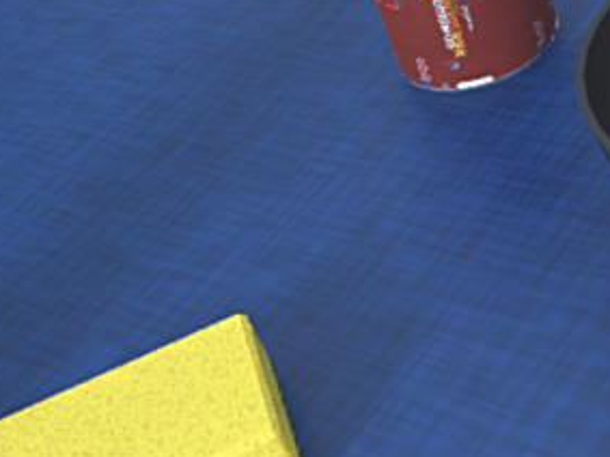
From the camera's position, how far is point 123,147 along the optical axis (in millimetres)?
606

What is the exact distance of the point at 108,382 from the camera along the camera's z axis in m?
0.426

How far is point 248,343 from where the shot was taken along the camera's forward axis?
0.416 m

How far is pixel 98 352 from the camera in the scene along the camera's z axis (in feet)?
1.616

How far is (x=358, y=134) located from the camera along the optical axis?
544 millimetres

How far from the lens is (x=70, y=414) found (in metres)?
0.420
